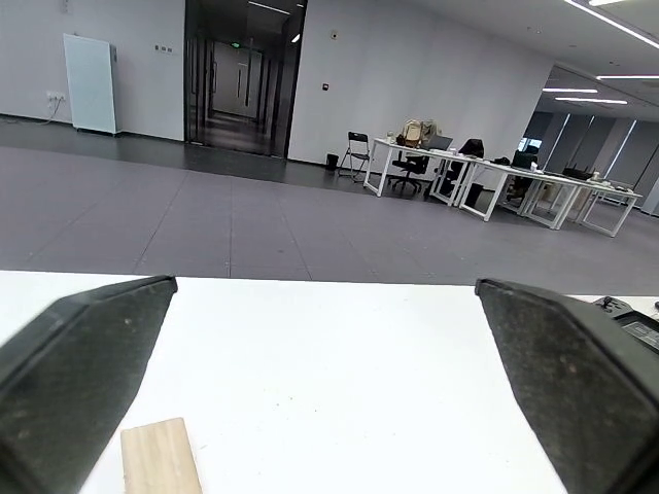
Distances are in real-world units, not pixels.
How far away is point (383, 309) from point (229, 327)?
0.201 metres

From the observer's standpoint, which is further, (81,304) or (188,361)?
(188,361)

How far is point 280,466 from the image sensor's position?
21.2 centimetres

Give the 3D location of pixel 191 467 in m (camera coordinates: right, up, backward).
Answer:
(-0.087, -0.130, -0.200)

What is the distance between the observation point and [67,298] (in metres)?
0.063

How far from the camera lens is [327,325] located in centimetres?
36.4

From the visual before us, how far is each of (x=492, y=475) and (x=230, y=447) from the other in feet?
0.642

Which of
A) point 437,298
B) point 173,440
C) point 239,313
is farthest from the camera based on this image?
point 437,298

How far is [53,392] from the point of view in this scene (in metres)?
0.053

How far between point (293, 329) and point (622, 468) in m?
0.310

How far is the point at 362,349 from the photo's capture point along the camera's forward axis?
0.339 m

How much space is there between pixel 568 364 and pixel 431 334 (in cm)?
34.3

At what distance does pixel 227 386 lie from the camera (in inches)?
10.32

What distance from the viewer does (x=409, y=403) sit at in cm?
28.4

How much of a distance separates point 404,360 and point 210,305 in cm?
22.3

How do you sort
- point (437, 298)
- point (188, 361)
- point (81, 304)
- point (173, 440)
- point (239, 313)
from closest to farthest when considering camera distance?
point (81, 304) → point (173, 440) → point (188, 361) → point (239, 313) → point (437, 298)

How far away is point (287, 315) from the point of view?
0.366 m

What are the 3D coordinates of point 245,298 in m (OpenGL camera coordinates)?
(-0.100, -0.041, -0.380)

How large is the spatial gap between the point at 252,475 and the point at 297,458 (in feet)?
0.104

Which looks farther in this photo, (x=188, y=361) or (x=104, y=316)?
(x=188, y=361)

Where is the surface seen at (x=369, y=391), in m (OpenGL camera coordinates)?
(0.038, -0.117, -0.288)

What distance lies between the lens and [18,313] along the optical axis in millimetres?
288
